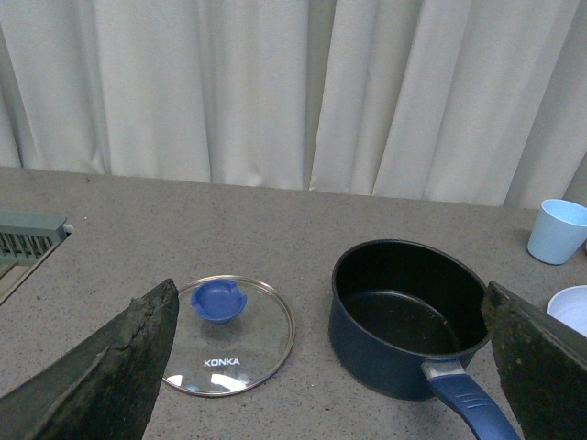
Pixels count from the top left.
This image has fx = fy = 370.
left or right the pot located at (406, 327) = Right
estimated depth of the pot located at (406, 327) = 438 millimeters
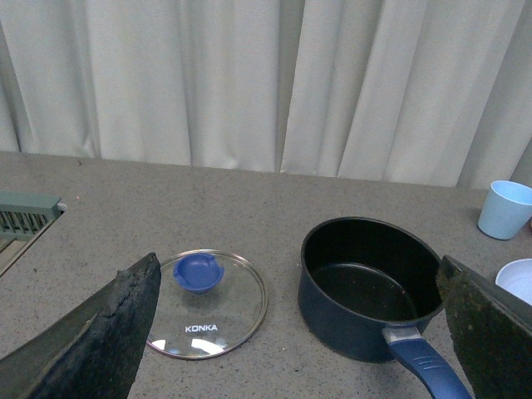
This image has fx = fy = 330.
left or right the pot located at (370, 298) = Right
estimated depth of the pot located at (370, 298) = 436 millimeters
